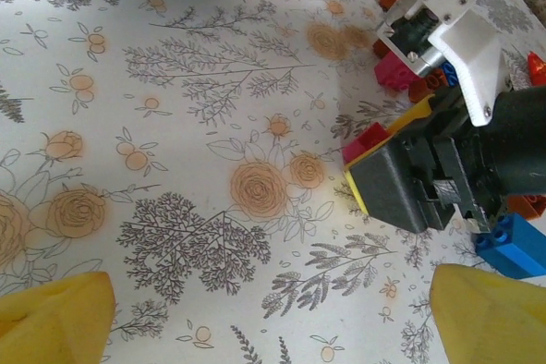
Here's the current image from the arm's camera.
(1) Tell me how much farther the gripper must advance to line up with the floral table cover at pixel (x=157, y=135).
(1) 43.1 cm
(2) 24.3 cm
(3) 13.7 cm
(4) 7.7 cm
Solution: 3
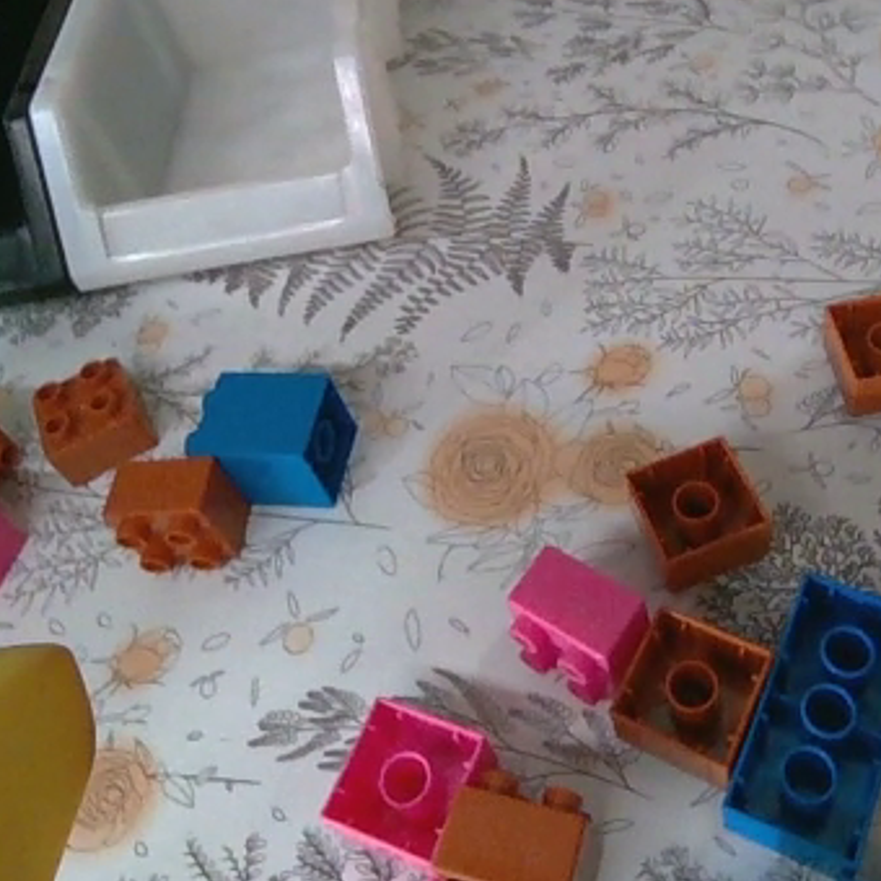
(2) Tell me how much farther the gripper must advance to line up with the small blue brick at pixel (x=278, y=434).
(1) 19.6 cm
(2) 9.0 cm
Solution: 1
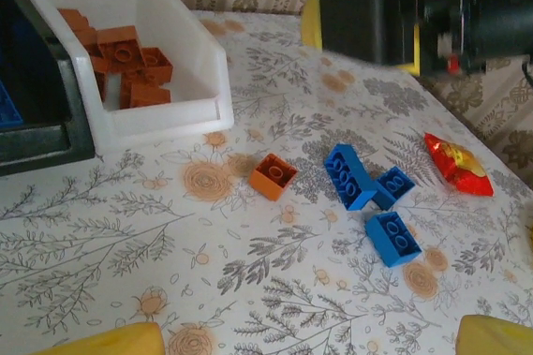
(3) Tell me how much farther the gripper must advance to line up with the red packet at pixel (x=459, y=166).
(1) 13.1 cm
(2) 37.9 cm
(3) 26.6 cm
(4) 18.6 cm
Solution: 2
